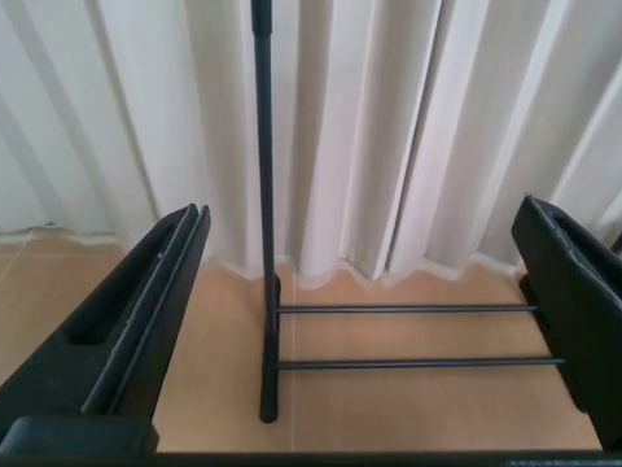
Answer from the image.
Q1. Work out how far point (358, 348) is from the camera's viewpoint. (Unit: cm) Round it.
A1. About 110 cm from the camera.

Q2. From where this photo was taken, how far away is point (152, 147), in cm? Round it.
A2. About 99 cm.

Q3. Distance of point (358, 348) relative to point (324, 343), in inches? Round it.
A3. About 4 in.

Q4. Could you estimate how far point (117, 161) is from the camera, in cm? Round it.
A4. It's 105 cm away.

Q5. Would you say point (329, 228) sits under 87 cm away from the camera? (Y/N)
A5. N.

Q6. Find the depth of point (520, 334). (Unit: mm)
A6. Roughly 1141 mm.

